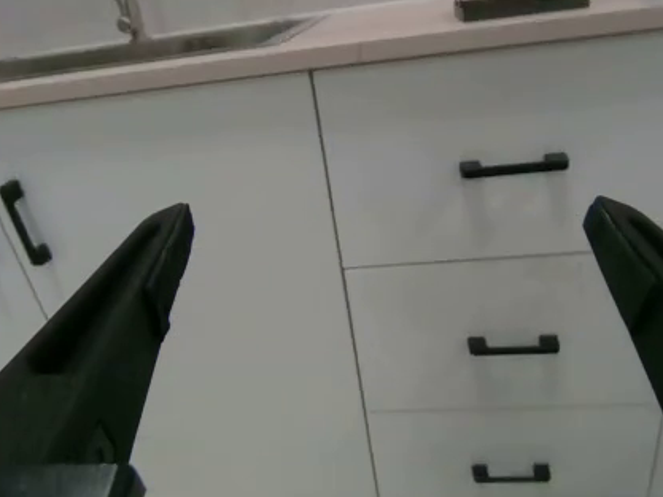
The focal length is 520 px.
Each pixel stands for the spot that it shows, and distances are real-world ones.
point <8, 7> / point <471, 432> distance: 123 cm.
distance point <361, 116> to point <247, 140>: 12 cm.
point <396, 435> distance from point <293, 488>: 19 cm.
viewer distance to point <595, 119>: 48 cm.
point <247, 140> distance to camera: 54 cm.
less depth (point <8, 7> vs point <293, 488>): Point <293, 488>.
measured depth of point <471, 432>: 67 cm.
